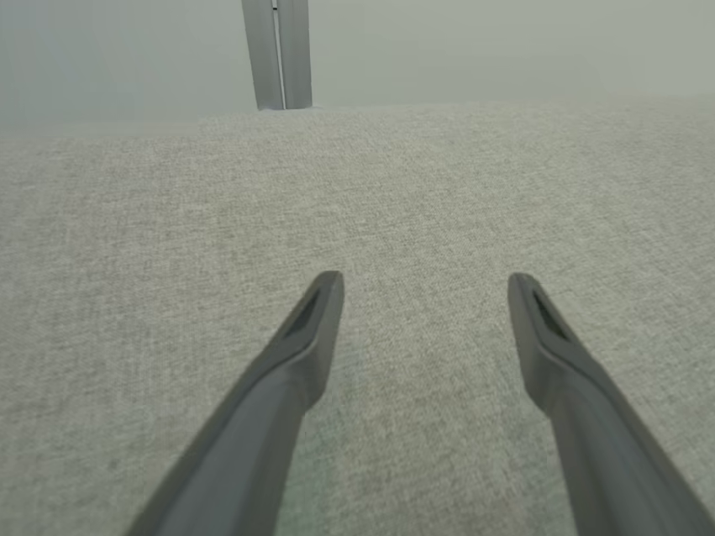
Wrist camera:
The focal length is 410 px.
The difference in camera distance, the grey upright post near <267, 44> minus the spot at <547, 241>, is 0.353 meters.
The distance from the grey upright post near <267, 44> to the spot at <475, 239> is 0.468 meters.
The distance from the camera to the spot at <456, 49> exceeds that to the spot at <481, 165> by 0.359 meters.
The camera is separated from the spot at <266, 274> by 0.147 meters.
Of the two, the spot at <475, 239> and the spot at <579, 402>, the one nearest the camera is the spot at <579, 402>.
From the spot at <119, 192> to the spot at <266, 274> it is 0.085 meters.
